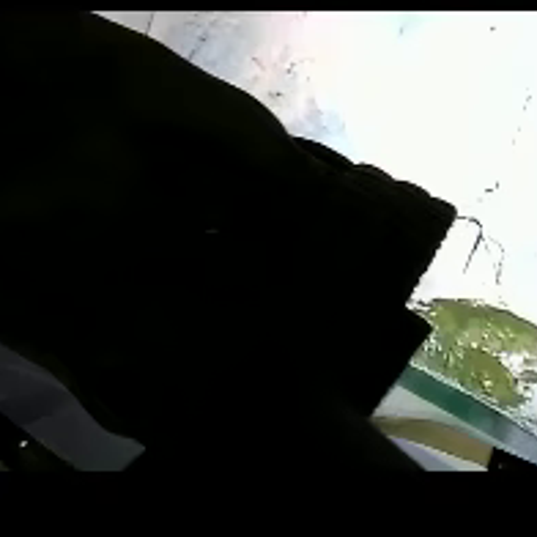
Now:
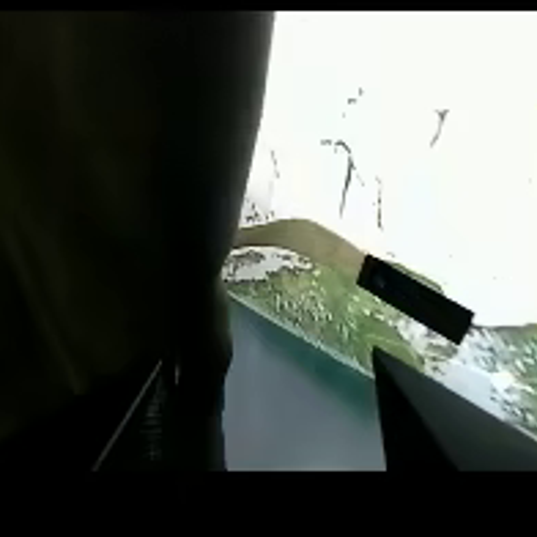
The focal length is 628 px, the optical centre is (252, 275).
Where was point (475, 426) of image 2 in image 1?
on the gripper
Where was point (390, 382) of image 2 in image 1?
on the gripper
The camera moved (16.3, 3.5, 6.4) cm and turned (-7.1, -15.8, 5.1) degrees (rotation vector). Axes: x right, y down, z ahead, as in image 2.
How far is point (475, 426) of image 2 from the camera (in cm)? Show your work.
In image 1: it moves with the camera, so can't triangulate
Depth ≈ 13.7 cm
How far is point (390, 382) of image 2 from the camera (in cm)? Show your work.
In image 1: it moves with the camera, so can't triangulate
Depth ≈ 17.2 cm
